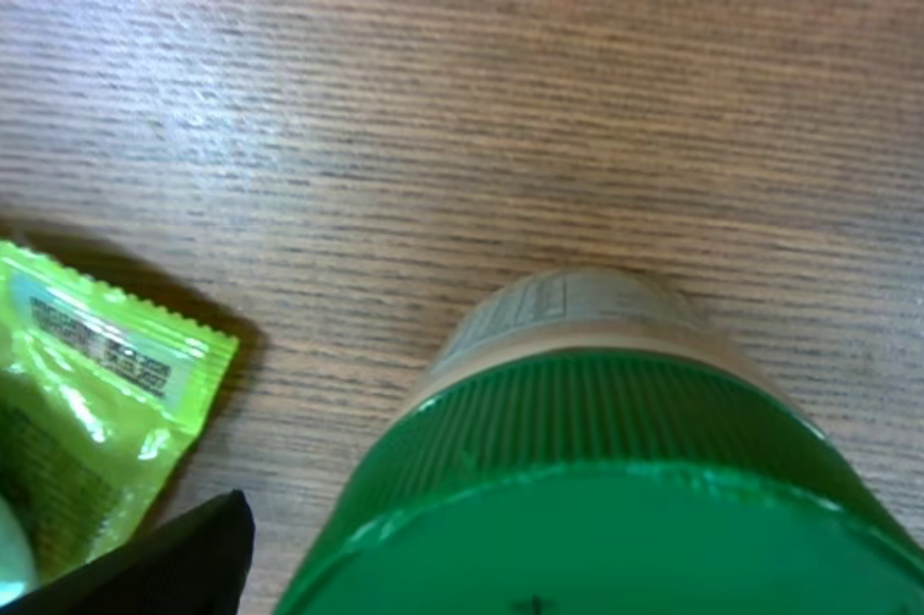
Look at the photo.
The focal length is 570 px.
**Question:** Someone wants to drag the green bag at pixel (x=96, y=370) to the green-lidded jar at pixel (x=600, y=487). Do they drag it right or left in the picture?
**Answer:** Right.

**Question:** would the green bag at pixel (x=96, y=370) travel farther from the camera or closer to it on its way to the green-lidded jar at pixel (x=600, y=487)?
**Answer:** Closer.

